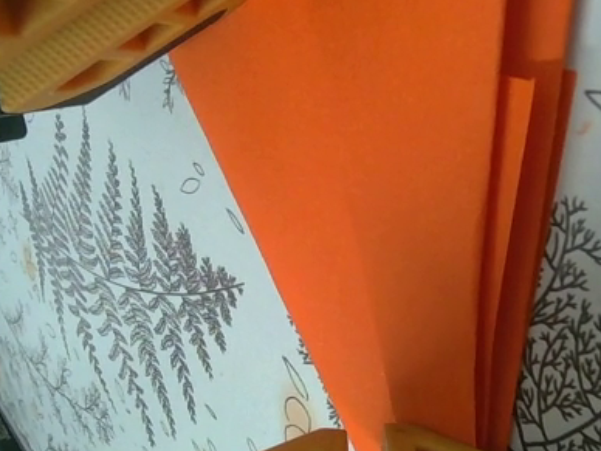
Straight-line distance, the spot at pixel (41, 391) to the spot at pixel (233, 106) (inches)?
~9.4 inches
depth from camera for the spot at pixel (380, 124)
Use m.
~0.081 meters
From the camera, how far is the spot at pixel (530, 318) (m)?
~0.073 meters
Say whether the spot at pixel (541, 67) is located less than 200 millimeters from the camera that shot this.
Yes
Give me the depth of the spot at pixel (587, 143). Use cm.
~6.3 centimeters
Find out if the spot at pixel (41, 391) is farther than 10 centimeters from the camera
Yes
